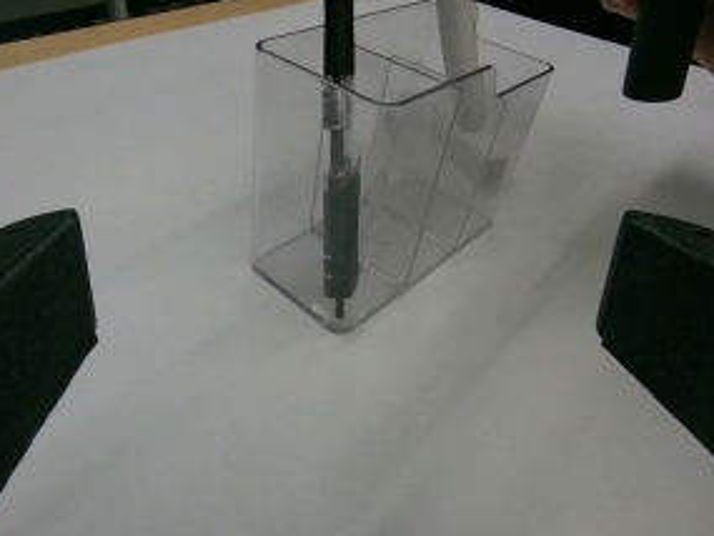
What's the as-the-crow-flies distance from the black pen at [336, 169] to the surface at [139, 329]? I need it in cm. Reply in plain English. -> distance from the black pen at [336, 169] to the surface at [139, 329] is roughly 10.3 centimeters
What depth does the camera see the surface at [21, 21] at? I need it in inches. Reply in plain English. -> From where the picture was taken, the surface at [21, 21] is about 60.8 inches away.
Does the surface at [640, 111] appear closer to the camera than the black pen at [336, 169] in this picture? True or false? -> False
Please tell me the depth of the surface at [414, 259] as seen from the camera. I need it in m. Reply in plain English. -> The depth of the surface at [414, 259] is 0.238 meters.
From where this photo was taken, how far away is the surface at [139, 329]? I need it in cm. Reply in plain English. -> The depth of the surface at [139, 329] is 20.9 centimeters.
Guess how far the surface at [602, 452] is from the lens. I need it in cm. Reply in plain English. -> Relative to the camera, the surface at [602, 452] sits at a depth of 20.1 centimeters.
